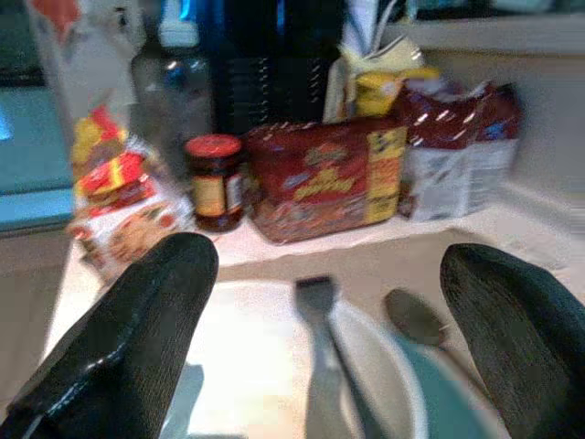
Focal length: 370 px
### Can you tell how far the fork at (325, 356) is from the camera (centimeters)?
about 22.1 cm

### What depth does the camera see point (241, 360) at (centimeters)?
about 23.4 cm

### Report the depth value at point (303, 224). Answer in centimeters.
about 43.9 cm

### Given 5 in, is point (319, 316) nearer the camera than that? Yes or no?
no

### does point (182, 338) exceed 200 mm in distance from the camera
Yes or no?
no

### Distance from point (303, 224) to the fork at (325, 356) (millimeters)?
about 231 mm

